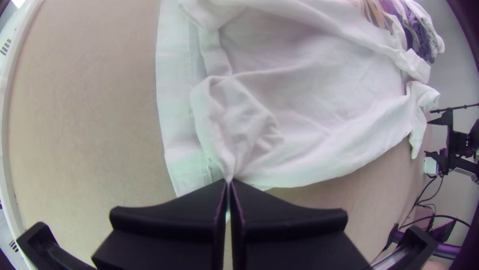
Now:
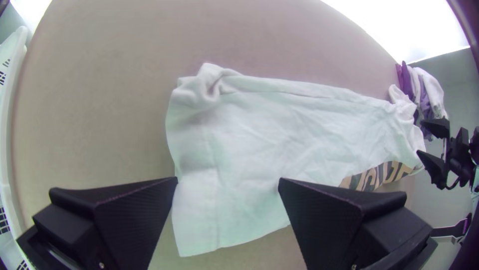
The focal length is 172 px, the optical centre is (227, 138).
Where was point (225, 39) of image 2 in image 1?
out of view
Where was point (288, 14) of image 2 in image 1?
out of view
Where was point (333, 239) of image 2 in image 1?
on the gripper
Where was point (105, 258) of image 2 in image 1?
on the gripper
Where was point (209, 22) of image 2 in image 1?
out of view
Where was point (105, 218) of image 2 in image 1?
on the gripper
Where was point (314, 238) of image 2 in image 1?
on the gripper
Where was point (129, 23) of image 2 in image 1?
out of view
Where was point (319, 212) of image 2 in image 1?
on the gripper
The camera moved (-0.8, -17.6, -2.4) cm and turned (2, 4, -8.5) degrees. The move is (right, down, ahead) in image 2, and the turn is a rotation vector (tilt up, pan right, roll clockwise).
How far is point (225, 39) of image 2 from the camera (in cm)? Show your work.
Same point in image 1: out of view, so can't triangulate
Depth by eye ≈ 16.4 cm
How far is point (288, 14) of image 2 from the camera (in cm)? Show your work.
Same point in image 1: out of view, so can't triangulate
Depth by eye ≈ 19.5 cm
